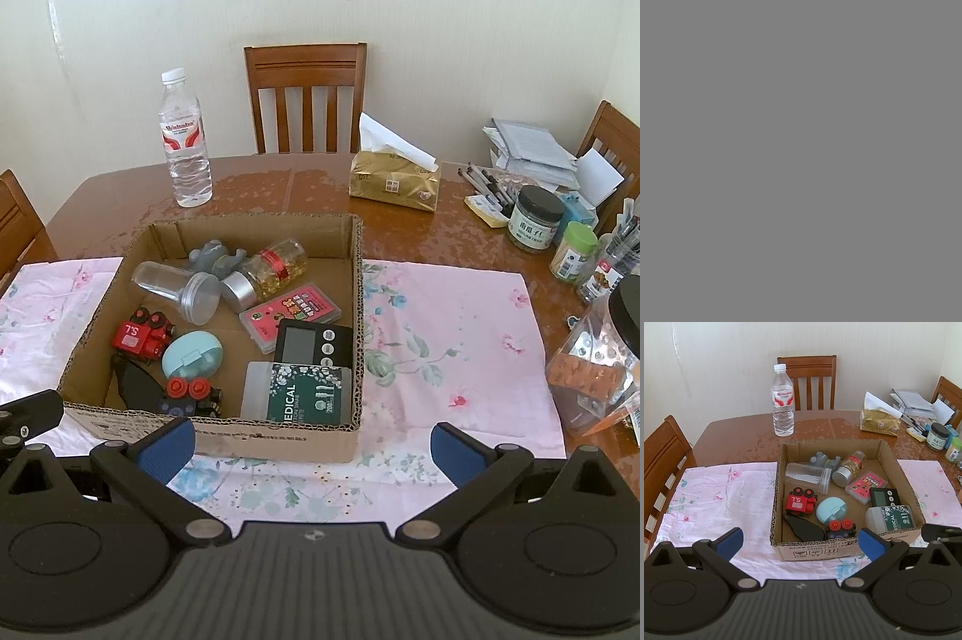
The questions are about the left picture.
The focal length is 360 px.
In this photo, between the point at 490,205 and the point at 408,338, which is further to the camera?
the point at 490,205

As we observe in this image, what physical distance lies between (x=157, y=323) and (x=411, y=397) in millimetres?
251

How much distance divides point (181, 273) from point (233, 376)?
0.116 meters

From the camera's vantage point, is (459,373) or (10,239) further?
(10,239)

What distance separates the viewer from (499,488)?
0.066 metres

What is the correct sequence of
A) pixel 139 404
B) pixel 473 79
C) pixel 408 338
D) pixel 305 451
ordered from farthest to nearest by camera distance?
pixel 473 79 → pixel 408 338 → pixel 139 404 → pixel 305 451

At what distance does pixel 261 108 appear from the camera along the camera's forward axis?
3.547 feet

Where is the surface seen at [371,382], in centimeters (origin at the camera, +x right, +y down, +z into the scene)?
(4.9, 5.8, 33.9)

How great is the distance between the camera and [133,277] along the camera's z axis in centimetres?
35.3

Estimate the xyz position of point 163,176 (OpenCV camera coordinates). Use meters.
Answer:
(-0.295, -0.277, 0.614)

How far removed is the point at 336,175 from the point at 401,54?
30.26 inches

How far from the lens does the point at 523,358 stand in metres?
0.350

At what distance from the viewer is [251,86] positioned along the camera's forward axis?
999mm

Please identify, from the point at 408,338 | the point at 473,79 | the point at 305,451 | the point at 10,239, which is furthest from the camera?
the point at 473,79

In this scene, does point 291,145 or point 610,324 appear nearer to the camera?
point 610,324

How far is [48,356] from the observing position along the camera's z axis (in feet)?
1.161

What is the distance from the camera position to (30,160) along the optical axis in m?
1.170

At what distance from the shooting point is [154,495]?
63mm

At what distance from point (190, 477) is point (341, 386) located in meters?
0.153

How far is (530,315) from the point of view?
1.270 feet

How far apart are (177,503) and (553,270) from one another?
0.525m

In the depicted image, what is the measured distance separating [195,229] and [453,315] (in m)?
0.309

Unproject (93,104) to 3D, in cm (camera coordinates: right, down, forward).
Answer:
(-86.6, -85.2, 103.6)
